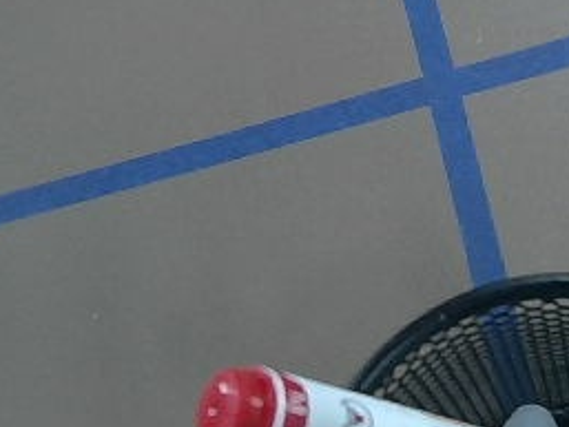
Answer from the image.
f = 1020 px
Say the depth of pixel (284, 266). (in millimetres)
About 303 mm.

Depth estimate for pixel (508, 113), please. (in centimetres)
Somewhere near 30 cm.

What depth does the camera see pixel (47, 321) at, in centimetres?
Roughly 32 cm from the viewpoint.

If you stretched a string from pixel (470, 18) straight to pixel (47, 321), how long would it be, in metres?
Best guess: 0.16 m.

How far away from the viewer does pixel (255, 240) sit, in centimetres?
It's about 31 cm away.

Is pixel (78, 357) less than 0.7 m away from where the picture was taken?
Yes.

